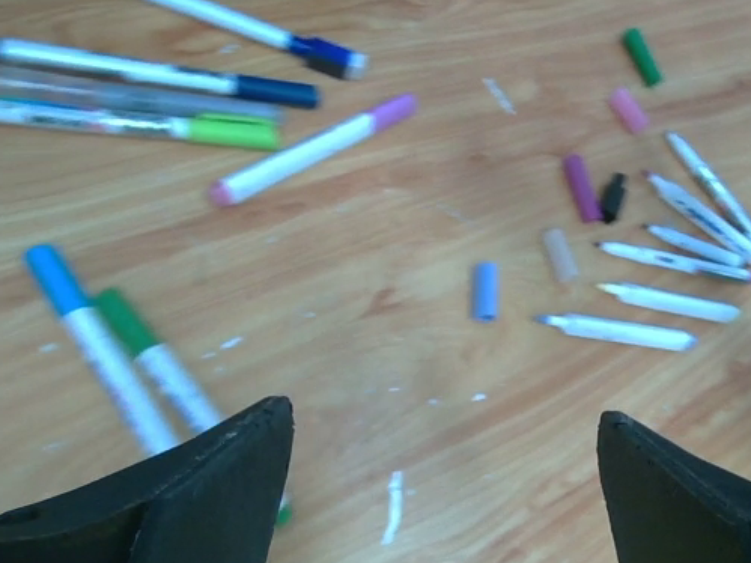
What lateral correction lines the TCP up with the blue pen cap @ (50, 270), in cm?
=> Left by 16.1 centimeters.
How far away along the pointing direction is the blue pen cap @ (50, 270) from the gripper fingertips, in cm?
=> Roughly 8.9 centimeters.
